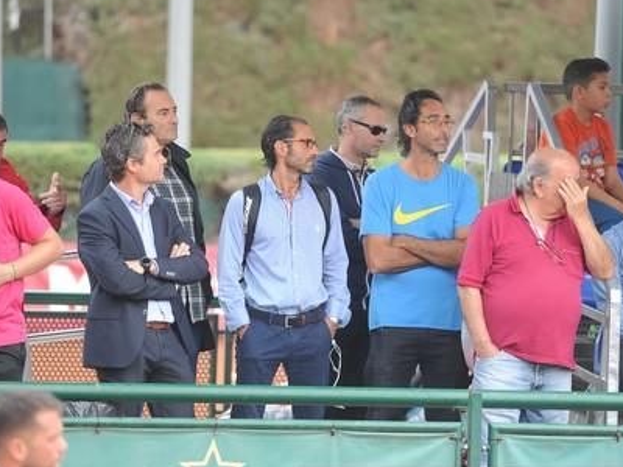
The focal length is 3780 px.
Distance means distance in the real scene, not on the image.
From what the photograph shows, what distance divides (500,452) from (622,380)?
366 centimetres

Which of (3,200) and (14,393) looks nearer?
(14,393)

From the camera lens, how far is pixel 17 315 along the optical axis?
17.0m

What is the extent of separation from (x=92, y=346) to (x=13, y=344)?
60 centimetres

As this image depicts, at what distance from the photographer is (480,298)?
17.9 m

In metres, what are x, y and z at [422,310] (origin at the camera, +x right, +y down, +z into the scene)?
(0.57, 0.39, 19.21)

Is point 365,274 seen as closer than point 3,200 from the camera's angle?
No

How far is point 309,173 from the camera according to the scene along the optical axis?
68.7ft

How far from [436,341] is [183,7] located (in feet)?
148

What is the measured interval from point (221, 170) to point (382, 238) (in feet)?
186

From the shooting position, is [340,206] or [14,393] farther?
[340,206]

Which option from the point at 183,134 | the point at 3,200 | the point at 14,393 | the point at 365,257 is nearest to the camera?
the point at 14,393

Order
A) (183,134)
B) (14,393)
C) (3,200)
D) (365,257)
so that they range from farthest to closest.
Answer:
(183,134)
(365,257)
(3,200)
(14,393)

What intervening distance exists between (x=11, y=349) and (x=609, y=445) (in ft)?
9.20

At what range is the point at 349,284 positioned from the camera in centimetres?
2092

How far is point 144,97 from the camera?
18.9m

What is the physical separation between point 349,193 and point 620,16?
1099 centimetres

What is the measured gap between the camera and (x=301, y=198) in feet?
63.1

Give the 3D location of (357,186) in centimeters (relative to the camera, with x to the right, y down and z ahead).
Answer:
(26, -27, 2123)

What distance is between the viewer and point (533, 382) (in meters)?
17.9

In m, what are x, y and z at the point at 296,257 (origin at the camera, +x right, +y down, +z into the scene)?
(-0.07, 0.12, 18.94)

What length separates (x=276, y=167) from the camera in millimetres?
19131

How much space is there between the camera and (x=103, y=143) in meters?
17.9
